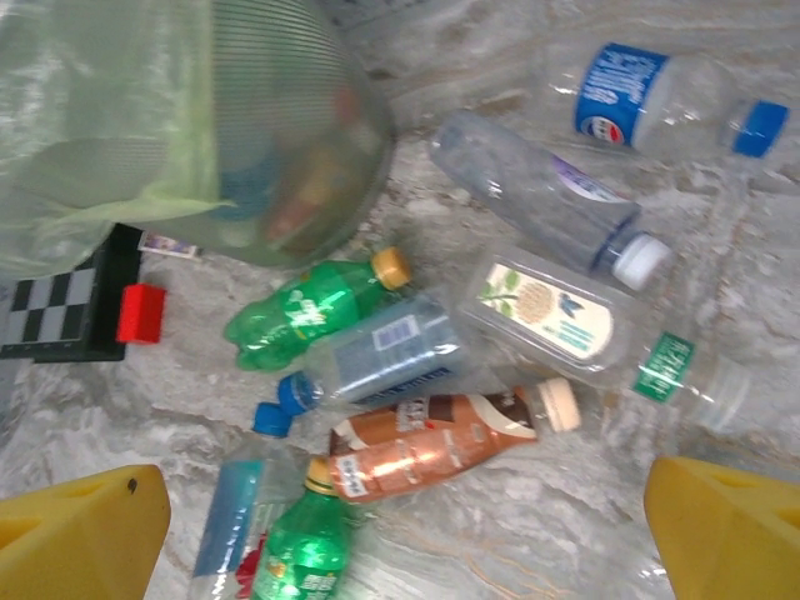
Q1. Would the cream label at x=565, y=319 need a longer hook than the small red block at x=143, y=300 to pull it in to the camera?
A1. No

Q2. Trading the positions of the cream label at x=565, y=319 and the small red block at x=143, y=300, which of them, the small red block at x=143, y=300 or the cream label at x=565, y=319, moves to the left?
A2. The cream label

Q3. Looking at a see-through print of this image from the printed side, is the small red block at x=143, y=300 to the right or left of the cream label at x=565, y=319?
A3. Left

